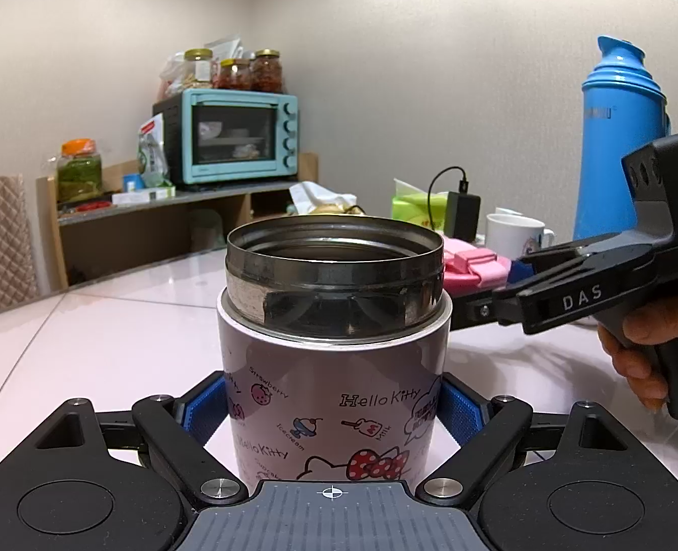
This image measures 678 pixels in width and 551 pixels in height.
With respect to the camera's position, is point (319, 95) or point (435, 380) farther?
point (319, 95)

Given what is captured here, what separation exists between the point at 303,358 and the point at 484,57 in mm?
1017

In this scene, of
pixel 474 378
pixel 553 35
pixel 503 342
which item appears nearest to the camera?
pixel 474 378

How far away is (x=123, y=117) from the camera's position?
1.023 meters

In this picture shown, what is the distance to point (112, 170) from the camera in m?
1.026

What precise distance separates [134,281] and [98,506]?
1.528ft

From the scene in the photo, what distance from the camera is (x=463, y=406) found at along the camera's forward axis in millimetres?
106

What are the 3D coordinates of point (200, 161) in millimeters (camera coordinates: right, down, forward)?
(-405, -338, 1032)

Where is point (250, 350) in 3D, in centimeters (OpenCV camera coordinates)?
(-2.4, 2.1, 10.2)

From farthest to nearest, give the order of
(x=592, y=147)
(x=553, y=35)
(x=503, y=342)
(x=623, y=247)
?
1. (x=553, y=35)
2. (x=592, y=147)
3. (x=503, y=342)
4. (x=623, y=247)

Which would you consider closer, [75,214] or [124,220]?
[75,214]

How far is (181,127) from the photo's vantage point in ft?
3.150

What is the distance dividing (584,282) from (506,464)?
4.07 inches

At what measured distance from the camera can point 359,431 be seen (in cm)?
10.5

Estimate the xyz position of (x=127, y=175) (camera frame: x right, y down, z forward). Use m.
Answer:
(-0.679, -0.329, 1.060)

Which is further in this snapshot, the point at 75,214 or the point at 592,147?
the point at 75,214

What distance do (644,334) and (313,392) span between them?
0.193 m

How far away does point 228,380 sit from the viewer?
11.5 centimetres

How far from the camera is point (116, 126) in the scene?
3.324ft

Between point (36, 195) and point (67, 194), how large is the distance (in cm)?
12.5

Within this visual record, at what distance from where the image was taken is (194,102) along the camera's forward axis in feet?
3.124

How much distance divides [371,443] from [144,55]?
4.561 ft

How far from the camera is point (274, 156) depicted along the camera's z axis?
1230 millimetres
